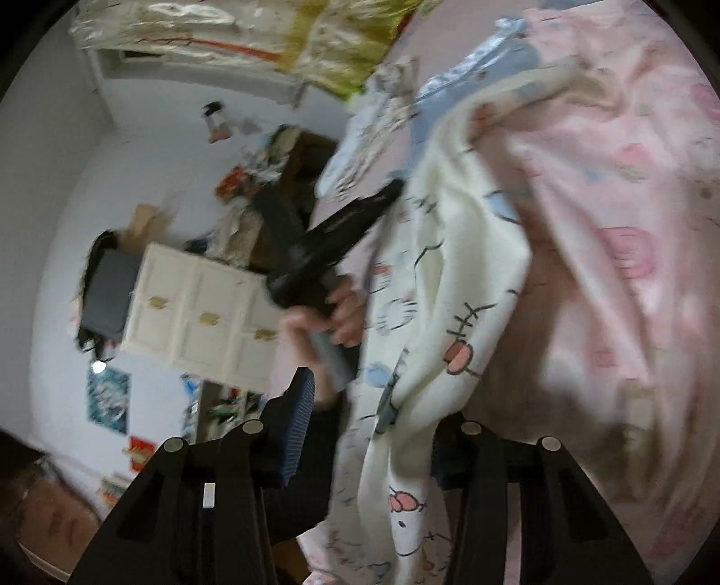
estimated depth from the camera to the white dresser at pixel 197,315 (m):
1.37
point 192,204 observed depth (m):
1.66
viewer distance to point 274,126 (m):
1.48
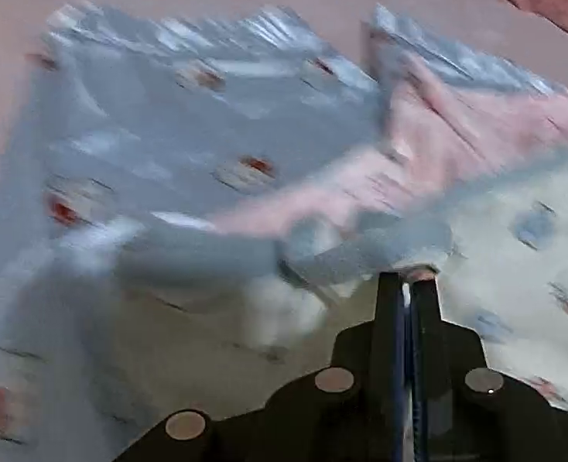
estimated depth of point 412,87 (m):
0.29
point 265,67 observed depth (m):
0.31
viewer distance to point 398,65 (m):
0.31
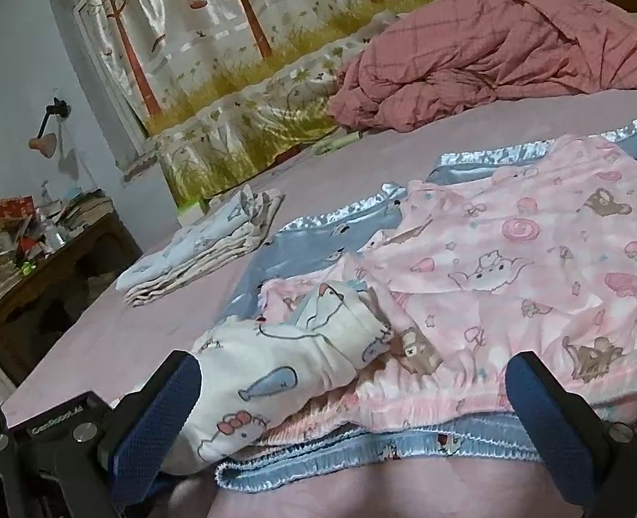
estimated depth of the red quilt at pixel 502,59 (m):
0.67
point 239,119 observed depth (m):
1.27
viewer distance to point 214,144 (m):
1.28
